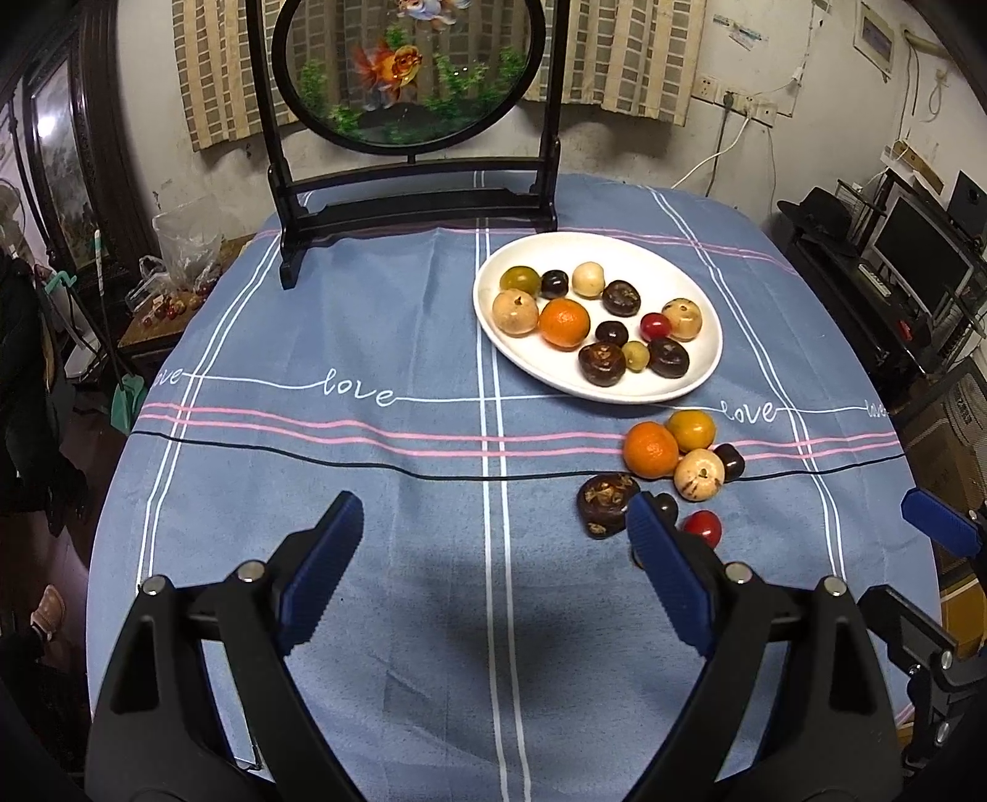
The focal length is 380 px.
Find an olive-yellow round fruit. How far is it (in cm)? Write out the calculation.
Position in the image: (516, 310)
Edges: (491, 313), (538, 313)
Span in the image = 538 - 491 = 47 px
True span ≈ 4.3 cm
Depth = focal length · true span / span in the image = 380 · 4.3 / 47 = 34.8 cm
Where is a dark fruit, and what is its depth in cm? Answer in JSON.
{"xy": [604, 496], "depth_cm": 24.4}
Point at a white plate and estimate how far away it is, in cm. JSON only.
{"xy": [659, 282], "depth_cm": 40.3}
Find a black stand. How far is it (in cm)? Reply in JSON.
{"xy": [505, 207], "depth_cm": 46.0}
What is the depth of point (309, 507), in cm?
24.9
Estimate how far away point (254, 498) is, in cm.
24.7
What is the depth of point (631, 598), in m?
0.220
